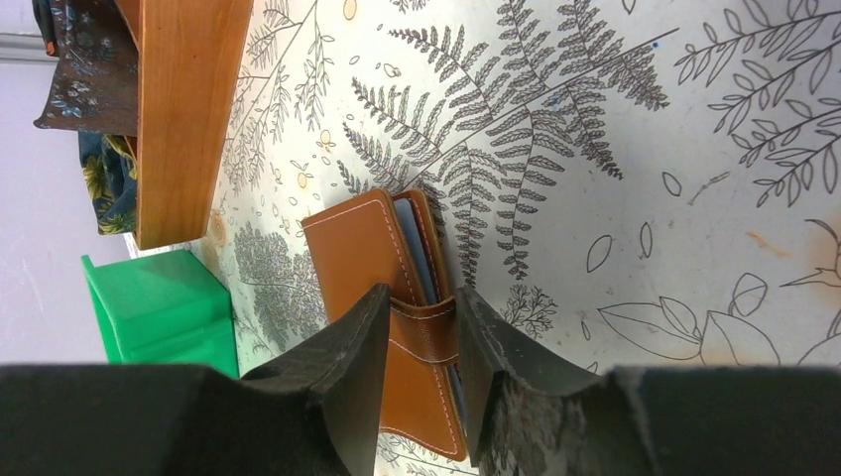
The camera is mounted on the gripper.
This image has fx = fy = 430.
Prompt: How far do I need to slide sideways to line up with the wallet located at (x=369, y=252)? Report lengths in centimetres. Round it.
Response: 2 left

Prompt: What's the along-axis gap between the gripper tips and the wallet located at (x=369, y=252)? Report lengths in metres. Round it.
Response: 0.02

